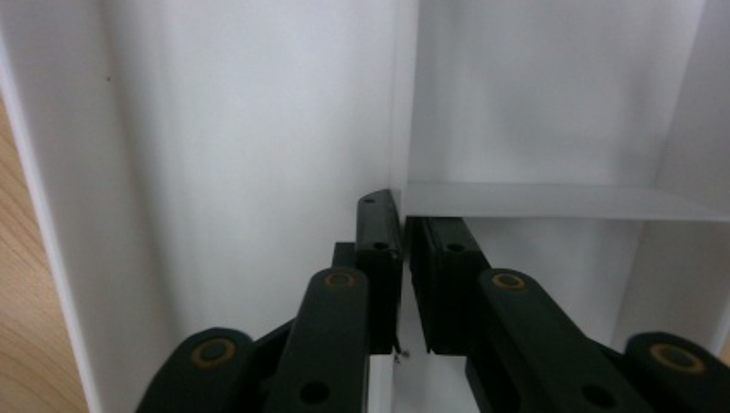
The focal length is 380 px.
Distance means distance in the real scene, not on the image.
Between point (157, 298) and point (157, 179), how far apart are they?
40mm

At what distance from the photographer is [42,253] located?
0.114 metres

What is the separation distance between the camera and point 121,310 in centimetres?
10.8

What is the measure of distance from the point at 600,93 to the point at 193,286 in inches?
5.38

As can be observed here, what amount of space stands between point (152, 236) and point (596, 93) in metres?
0.138

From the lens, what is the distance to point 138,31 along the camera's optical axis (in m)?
0.097

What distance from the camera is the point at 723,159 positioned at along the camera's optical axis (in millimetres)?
85

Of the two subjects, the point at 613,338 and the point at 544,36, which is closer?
the point at 544,36

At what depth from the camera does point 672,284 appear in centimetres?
10.4

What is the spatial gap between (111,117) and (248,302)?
2.64 inches

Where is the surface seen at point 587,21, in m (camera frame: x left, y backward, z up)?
(-0.059, -0.098, 0.049)

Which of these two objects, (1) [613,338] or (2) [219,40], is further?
(1) [613,338]

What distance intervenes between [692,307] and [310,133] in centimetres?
11.5

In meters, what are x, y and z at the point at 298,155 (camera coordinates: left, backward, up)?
(0.019, -0.109, 0.015)

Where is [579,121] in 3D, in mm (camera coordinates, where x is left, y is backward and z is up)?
(-62, -107, 24)

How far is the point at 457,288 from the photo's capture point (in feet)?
0.238

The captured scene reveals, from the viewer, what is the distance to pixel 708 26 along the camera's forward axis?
98 mm

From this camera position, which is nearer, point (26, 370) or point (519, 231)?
point (519, 231)

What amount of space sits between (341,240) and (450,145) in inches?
1.70

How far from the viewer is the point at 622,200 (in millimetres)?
106

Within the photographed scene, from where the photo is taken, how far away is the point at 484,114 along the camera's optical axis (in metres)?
0.106
